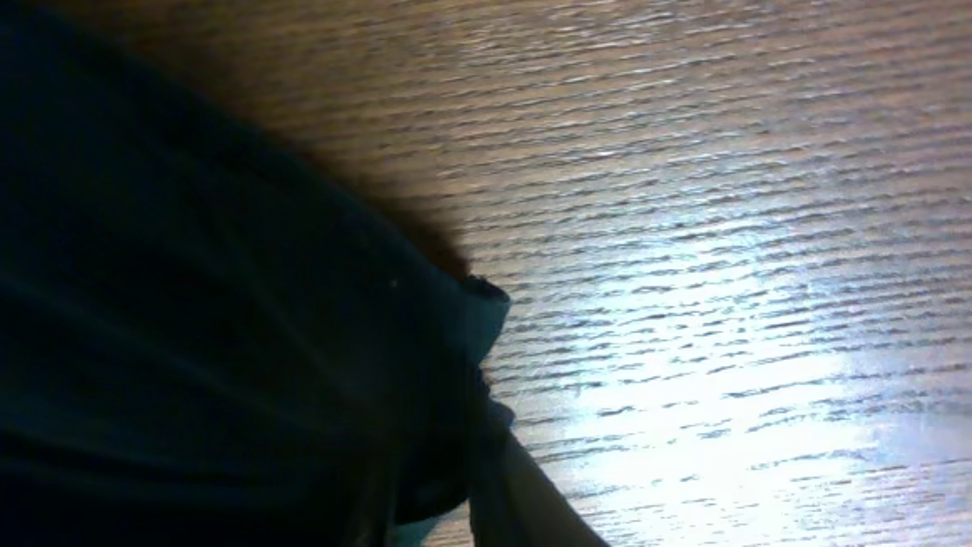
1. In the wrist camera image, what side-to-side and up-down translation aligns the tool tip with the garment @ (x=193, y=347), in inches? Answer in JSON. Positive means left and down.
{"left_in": 1.6, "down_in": -0.7}
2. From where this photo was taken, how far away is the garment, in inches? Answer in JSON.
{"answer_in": 3.6}
